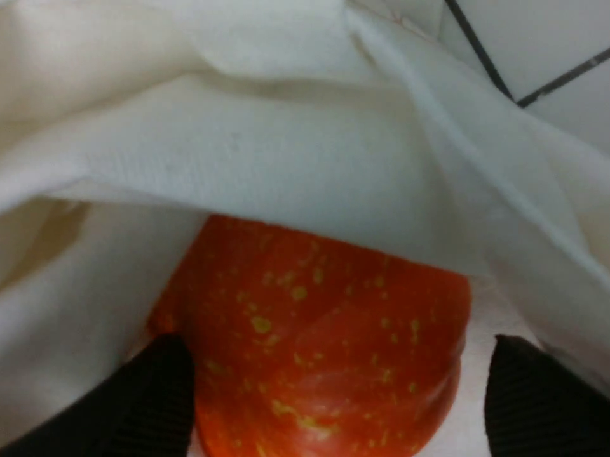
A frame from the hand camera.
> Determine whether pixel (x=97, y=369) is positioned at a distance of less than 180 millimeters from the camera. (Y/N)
Y
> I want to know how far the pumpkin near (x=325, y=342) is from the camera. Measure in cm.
9.9 centimeters
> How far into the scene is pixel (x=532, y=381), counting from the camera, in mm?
94 millimeters
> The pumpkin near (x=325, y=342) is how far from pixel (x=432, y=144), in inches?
1.5 inches
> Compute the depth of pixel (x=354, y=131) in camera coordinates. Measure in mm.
95 millimeters
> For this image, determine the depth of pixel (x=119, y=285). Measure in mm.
98 millimeters
